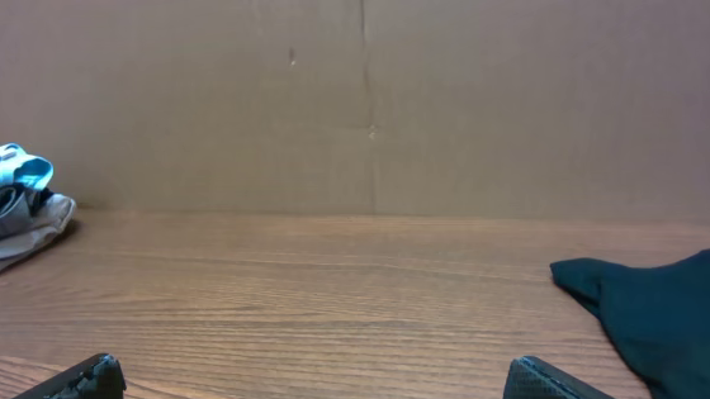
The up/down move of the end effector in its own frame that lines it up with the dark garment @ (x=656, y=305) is 13.5 centimeters down.
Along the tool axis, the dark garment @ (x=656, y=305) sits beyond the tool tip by 21.9 centimeters.
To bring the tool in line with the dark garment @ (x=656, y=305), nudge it right.
